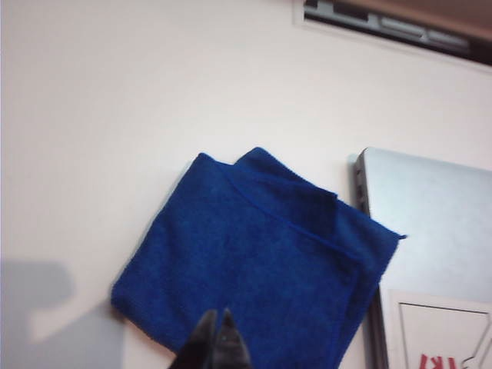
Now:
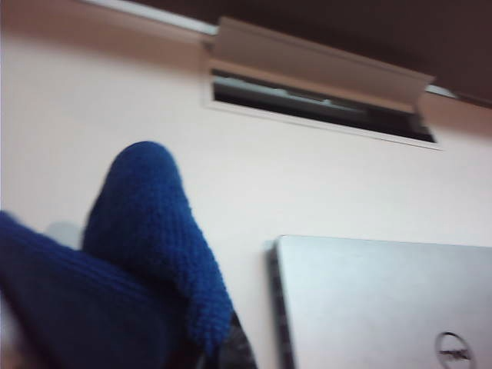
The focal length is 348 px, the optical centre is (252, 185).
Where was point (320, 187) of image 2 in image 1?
[409, 110]
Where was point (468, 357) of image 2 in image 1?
out of view
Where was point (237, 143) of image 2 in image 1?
[326, 62]
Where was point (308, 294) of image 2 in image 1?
[391, 201]
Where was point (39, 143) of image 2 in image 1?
[151, 49]
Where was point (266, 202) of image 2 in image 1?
[352, 119]
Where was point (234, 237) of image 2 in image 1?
[319, 146]
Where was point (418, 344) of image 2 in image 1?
out of view
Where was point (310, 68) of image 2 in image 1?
out of view
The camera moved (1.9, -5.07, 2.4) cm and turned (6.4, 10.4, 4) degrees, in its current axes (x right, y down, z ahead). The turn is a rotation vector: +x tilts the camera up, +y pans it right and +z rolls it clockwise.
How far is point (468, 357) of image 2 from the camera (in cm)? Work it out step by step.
In image 1: out of view, so can't triangulate
Estimated depth ≈ 32.2 cm
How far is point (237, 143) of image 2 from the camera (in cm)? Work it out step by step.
In image 1: (326, 62)
Lens distortion: small
Without the rotation = (326, 62) rotated by (-6.4, -10.4, -4) degrees = (253, 104)
Disparity in y = 104 − 143 = -39 px
Pixels from centre = 104 − 185 = -81 px
Depth = (focal length × move down − pixels from centre × move ahead) ÷ disparity = (348 × (-5.07) − (-81) × 2.4) ÷ (-39) = (-1764.36 − (-194.4)) ÷ (-39) = -1569.96 ÷ (-39) = 40.3 cm
